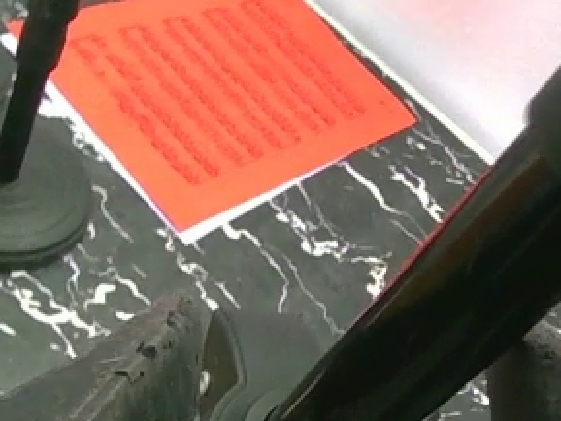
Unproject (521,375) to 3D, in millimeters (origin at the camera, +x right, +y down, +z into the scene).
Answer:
(34, 23, 116)

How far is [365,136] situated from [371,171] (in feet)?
0.143

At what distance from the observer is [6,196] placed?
51.4 cm

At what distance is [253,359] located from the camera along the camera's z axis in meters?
0.170

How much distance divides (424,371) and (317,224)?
1.703 feet

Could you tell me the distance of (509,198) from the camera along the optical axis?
0.097 metres

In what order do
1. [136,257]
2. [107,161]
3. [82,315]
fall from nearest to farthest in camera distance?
[82,315] → [136,257] → [107,161]

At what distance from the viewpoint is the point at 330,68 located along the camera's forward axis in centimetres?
77.1

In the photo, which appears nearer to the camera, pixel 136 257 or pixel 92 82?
pixel 136 257

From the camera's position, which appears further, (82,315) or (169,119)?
(169,119)

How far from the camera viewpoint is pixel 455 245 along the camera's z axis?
0.348ft

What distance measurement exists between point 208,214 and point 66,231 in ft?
0.363

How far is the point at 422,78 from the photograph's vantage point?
84.8 centimetres

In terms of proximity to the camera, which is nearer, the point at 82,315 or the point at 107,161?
the point at 82,315

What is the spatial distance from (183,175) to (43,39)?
0.637 ft

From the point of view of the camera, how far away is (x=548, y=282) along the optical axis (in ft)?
0.330

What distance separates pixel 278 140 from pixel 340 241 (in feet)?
0.333

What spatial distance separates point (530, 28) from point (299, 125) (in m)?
0.243

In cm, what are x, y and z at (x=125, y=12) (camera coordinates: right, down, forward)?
(-12.5, -16.2, 69.8)

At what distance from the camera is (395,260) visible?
0.646 m

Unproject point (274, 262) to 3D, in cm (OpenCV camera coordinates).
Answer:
(-0.3, 3.7, 59.3)

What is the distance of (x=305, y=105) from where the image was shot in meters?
0.721

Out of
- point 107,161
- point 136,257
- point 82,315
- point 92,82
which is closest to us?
point 82,315
